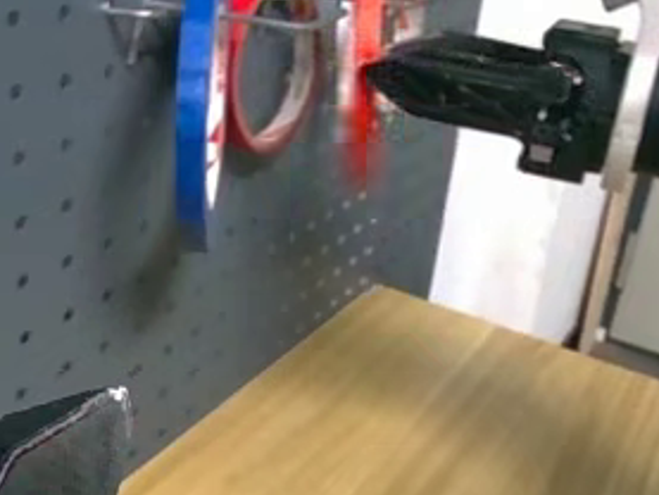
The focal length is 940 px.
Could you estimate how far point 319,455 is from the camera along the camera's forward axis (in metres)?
0.492

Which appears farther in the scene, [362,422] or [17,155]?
[362,422]

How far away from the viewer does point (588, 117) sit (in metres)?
0.398

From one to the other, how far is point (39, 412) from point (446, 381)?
0.508 m

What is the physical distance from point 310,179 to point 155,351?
152 mm

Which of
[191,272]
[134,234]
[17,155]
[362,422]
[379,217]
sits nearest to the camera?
[17,155]

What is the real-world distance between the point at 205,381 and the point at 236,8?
0.649 ft

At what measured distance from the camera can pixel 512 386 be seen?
590mm

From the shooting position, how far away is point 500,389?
0.584 metres

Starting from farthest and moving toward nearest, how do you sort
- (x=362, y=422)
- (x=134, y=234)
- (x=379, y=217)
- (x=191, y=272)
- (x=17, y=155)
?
(x=379, y=217) → (x=362, y=422) → (x=191, y=272) → (x=134, y=234) → (x=17, y=155)

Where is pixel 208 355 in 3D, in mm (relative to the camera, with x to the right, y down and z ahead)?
(-65, 59, 495)

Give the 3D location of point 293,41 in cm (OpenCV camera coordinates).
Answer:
(-1.9, -10.1, 48.1)

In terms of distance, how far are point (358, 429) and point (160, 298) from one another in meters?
0.148

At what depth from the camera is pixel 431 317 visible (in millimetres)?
662

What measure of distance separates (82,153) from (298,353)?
0.859ft

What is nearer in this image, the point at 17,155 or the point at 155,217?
the point at 17,155

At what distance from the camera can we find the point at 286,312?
0.570 m

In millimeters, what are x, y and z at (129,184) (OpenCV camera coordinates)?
(-82, -24, 388)

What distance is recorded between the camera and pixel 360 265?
657 millimetres

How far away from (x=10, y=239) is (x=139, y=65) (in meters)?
0.086

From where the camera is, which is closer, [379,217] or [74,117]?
[74,117]

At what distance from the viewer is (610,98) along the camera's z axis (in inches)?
15.57

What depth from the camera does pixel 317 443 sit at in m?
0.503
